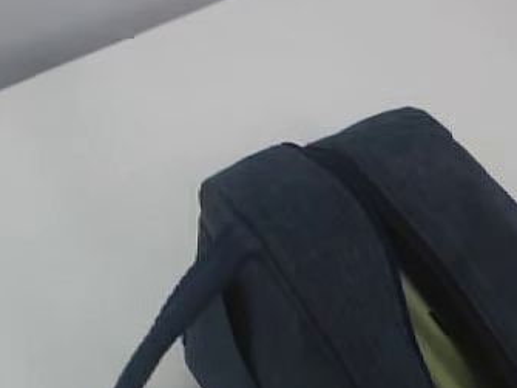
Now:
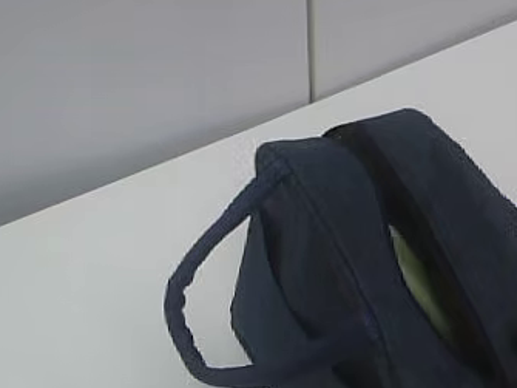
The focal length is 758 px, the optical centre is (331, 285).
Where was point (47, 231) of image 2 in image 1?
out of view
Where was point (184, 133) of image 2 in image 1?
[99, 24]
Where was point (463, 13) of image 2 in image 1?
out of view
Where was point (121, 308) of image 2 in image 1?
[20, 285]
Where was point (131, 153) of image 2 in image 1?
[28, 51]
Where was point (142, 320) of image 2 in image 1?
[49, 304]
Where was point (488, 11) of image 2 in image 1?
out of view
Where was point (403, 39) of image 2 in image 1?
out of view
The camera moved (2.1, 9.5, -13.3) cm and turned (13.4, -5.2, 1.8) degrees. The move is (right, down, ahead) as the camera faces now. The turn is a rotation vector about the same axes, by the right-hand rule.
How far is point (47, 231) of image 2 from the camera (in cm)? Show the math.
In image 1: out of view, so can't triangulate
Estimated depth ≈ 64.7 cm
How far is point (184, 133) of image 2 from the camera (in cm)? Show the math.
In image 1: (99, 24)
Lens distortion: small
With the camera's turn undone = (99, 24) rotated by (-13.4, 5.2, -1.8) degrees = (177, 220)
Parallax in y = 220 − 133 = 87 px
Pixels from centre = 220 − 285 = -65 px
Depth = (focal length × move down − pixels from centre × move ahead) / parallax = (758 × 9.5 − (-65) × (-13.3)) / 87 = (7201 − 864.5) / 87 = 6336.5 / 87 = 72.8 cm
